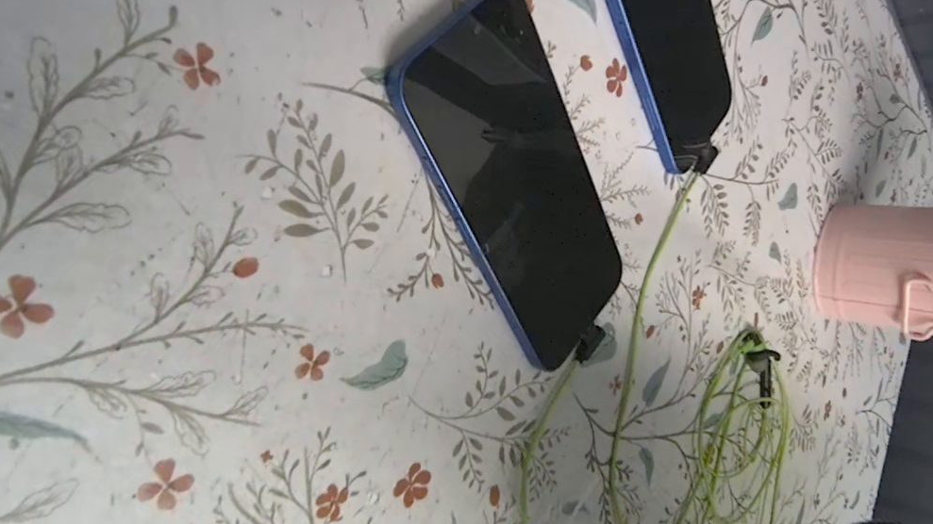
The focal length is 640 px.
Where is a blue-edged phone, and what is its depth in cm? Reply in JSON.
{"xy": [474, 93], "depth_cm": 23.9}
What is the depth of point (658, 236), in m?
0.35
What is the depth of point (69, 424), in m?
0.17
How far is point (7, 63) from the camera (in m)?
0.15
